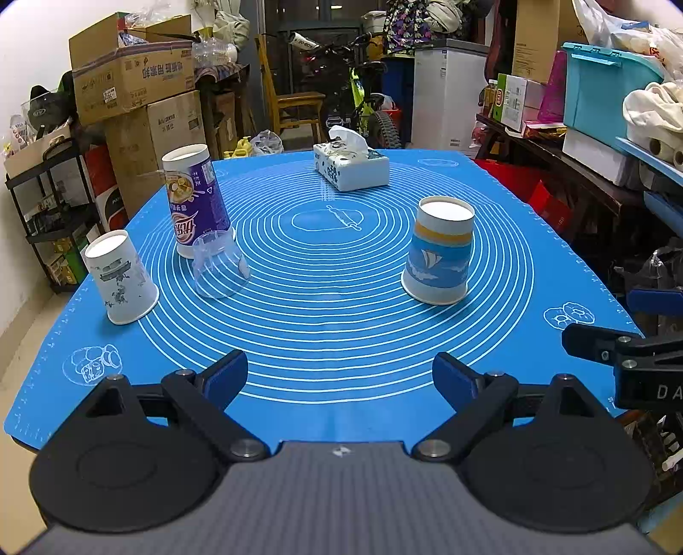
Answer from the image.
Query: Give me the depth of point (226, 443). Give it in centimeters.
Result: roughly 5.9 cm
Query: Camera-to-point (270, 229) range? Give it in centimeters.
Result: roughly 40.5 cm
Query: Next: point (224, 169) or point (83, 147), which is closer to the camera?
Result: point (224, 169)
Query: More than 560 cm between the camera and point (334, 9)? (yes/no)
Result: no
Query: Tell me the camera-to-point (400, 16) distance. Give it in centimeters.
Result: roughly 158.7 cm
